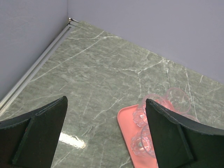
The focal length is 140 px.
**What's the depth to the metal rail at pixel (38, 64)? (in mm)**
Around 468 mm

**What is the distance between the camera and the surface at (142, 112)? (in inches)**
Around 17.3 in

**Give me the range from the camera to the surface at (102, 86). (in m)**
Around 0.473 m

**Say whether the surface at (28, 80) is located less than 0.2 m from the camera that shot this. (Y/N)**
N

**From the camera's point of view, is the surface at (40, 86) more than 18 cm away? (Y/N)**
Y

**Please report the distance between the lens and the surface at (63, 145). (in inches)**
Around 13.9 in

